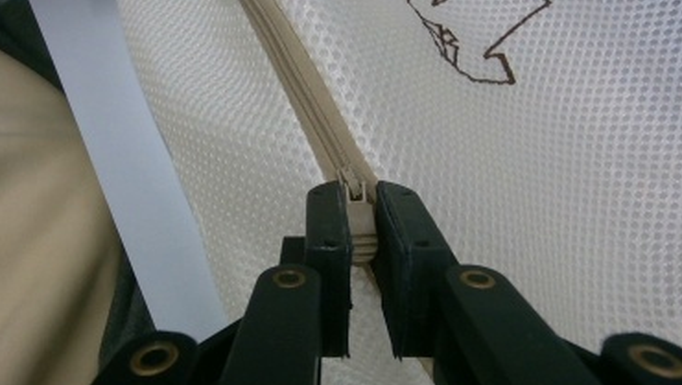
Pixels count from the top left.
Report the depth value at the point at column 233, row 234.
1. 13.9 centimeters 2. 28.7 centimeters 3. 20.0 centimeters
1
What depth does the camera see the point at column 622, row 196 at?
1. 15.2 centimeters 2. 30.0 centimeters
1
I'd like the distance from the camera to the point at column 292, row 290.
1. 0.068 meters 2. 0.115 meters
1
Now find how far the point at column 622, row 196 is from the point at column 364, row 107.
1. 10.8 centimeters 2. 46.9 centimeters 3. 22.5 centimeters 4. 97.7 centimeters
1
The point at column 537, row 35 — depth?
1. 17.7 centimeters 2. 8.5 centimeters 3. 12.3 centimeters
1
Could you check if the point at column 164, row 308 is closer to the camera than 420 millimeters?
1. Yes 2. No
1
